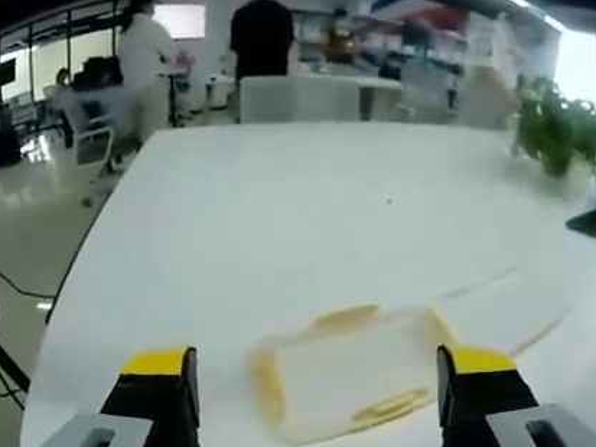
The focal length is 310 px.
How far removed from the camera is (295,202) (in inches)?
20.16

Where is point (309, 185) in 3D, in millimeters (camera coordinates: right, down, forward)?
(22, -72, 576)

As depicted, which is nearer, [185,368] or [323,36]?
[185,368]

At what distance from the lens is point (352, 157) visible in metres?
0.717

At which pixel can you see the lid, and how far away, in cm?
(504, 317), 28.1 cm

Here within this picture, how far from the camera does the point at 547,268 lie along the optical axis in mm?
347

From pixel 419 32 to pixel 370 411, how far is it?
198.94 inches

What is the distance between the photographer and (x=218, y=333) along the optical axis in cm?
27.9

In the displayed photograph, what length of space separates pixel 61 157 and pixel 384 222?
3855mm

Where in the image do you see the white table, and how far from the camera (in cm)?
(280, 219), 46.5 cm

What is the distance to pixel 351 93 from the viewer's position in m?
1.022

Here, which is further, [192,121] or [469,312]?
[192,121]

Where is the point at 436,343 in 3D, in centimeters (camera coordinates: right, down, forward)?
(13.4, 12.1, 26.4)

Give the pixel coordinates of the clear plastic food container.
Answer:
(345,371)

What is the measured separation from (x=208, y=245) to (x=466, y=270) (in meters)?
0.348

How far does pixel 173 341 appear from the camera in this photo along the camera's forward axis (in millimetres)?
266

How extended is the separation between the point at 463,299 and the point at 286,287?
0.208 meters

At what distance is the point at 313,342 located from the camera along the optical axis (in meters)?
0.273

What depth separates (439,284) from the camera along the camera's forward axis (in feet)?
1.107

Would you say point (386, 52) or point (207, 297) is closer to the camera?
point (207, 297)
